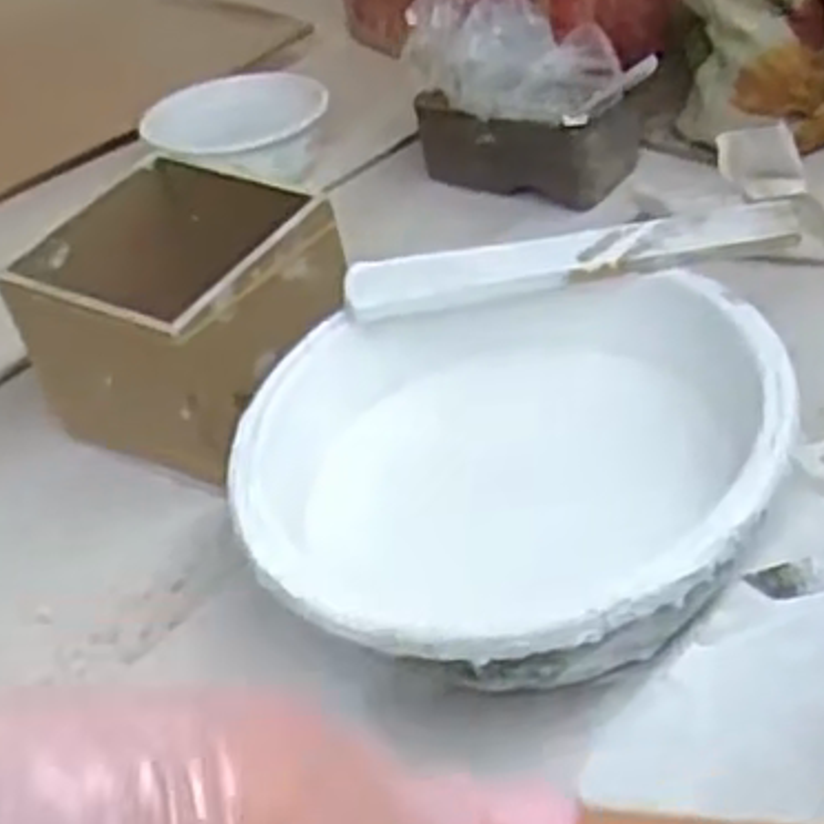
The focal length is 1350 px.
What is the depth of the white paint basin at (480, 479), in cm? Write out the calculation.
Edges: (227, 464), (790, 464)
Actual size: about 22.8 cm
Size in the image = 790 - 227 = 563 px
Depth = focal length * actual size / size in the image = 1350 * 22.8 / 563 = 54.7 cm
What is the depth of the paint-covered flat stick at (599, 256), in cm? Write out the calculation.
Edges: (345, 294), (801, 225)
Actual size: about 20.6 cm
Size in the image = sqrt((801 - 345)^2 + (294 - 225)^2) = 461 px
Depth = focal length * actual size / size in the image = 1350 * 20.6 / 461 = 60.3 cm
